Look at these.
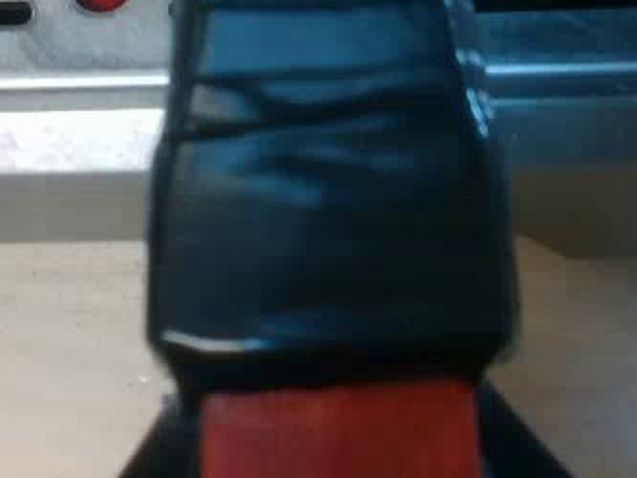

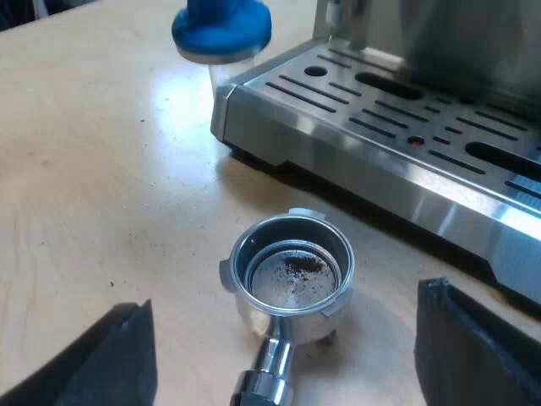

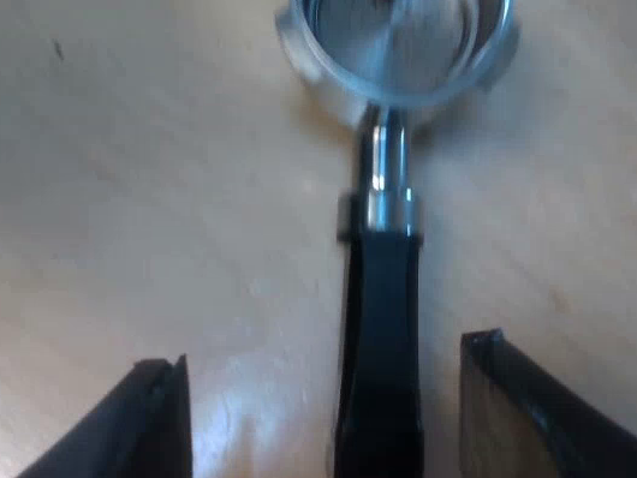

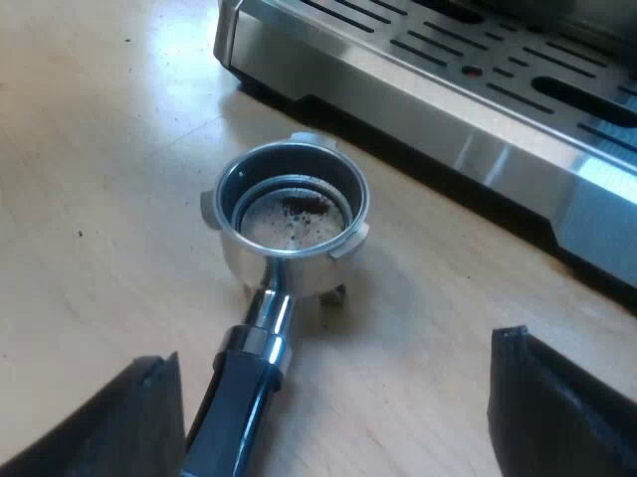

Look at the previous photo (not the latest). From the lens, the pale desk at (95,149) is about 0.250 m away.
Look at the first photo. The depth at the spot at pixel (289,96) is 0.091 m.
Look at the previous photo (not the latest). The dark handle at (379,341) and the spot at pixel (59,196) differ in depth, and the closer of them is the dark handle at (379,341).
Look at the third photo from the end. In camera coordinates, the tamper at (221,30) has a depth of 0.252 m.
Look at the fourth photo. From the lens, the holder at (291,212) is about 0.249 m away.
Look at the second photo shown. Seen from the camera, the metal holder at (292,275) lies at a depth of 0.264 m.
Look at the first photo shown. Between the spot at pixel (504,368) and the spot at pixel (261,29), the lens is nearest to the spot at pixel (261,29).
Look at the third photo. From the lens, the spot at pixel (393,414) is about 0.208 m away.
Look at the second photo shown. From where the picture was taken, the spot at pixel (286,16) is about 0.654 m away.
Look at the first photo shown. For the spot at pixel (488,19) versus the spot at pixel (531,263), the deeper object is the spot at pixel (531,263).
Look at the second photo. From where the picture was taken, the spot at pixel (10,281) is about 0.326 m away.
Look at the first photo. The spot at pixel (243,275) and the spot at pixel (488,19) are 0.127 m apart.
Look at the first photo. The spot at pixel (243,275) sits 0.086 m from the camera.
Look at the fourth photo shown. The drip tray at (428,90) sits 0.307 m from the camera.
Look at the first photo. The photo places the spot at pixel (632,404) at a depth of 0.242 m.
